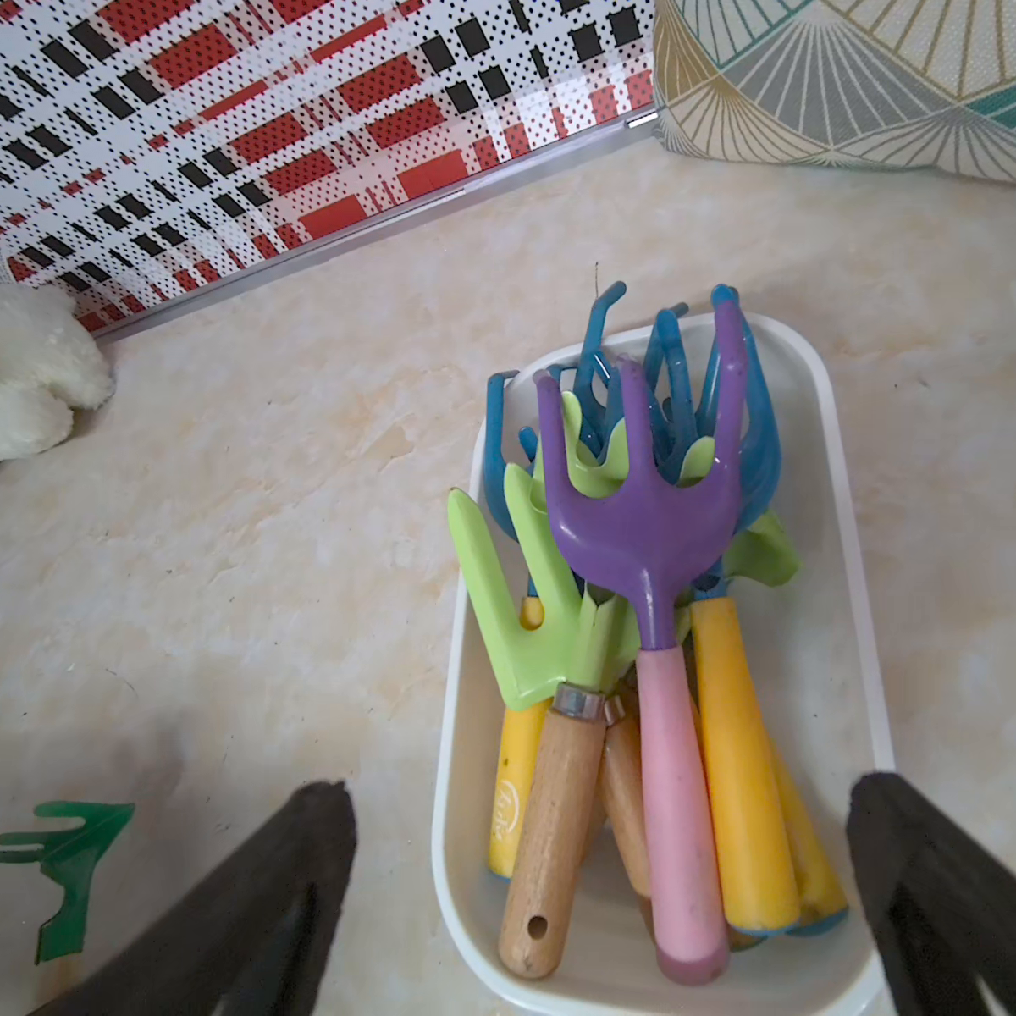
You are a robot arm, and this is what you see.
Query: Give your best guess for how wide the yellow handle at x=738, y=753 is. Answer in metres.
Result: About 0.024 metres, judging by the image.
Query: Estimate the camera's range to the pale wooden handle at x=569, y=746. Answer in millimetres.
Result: The pale wooden handle at x=569, y=746 sits about 203 millimetres away.
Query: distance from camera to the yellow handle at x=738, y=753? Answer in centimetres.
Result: Estimated at 19.9 centimetres.
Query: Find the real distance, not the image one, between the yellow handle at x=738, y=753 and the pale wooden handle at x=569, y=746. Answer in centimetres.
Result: About 5.9 centimetres apart.
